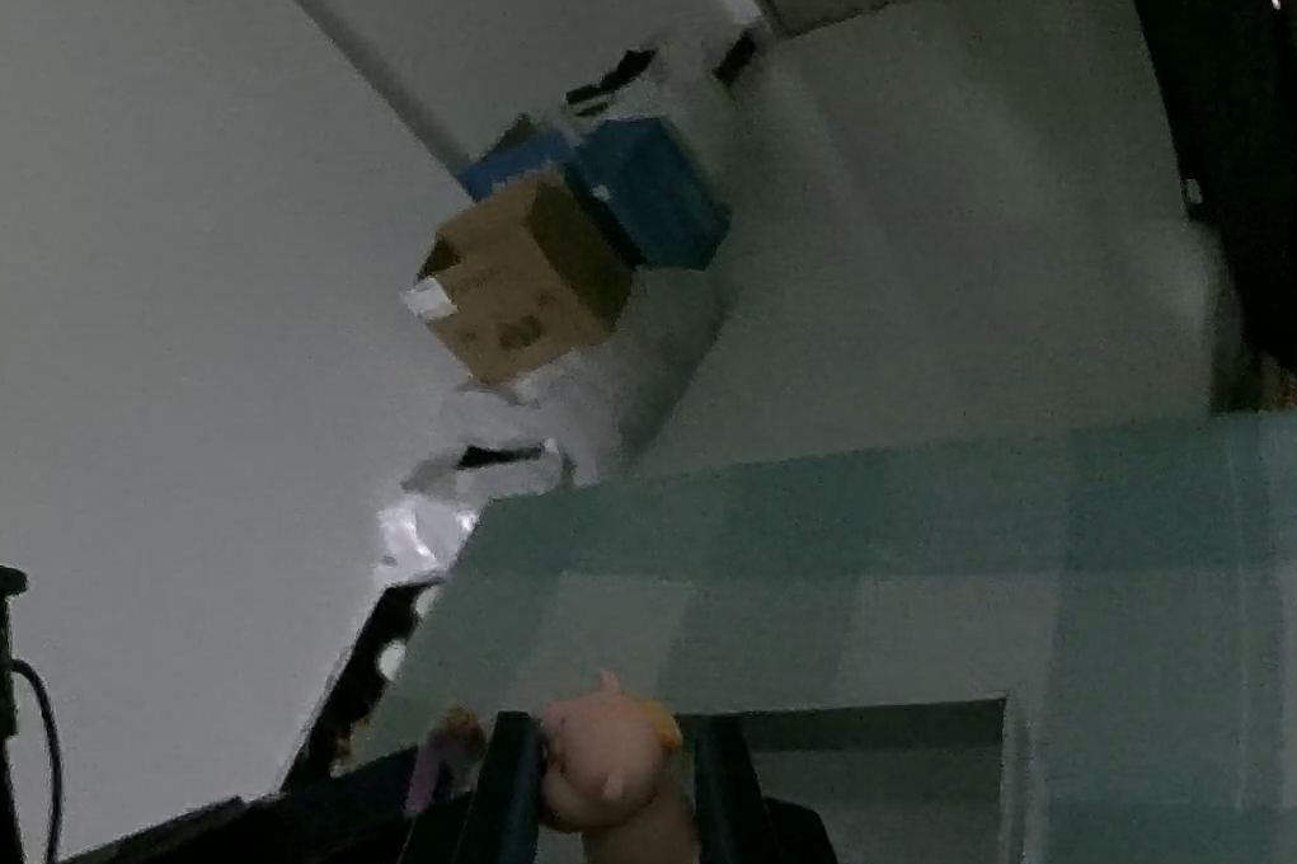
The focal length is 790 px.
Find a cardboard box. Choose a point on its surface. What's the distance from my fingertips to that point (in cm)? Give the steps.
Where the fingertips would meet: pixel (626, 750), depth ≈ 12.9 cm
Cardboard box: pixel (518, 281), depth ≈ 105.0 cm
Ahead = object depth - fingertip depth = 105.0 - 12.9 = 92.1 cm
Right of the fingertips ≈ -14.2 cm
Down from the fingertips ≈ -38.9 cm
Total distance = sqrt(ahead^2 + right^2 + down^2) = sqrt(92.1^2 + (-14.2)^2 + (-38.9)^2) = 101.0 cm
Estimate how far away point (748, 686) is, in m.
0.26
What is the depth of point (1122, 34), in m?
1.09
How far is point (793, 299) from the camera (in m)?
1.13
